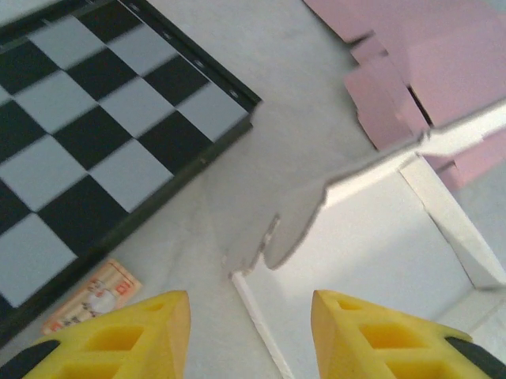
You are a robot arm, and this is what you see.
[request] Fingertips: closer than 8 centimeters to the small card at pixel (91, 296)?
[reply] no
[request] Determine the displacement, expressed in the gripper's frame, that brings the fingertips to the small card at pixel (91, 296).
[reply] left by 10.5 centimeters, down by 8.0 centimeters, forward by 8.5 centimeters
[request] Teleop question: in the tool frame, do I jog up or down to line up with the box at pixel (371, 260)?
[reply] down
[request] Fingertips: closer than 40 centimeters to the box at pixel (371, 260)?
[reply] yes
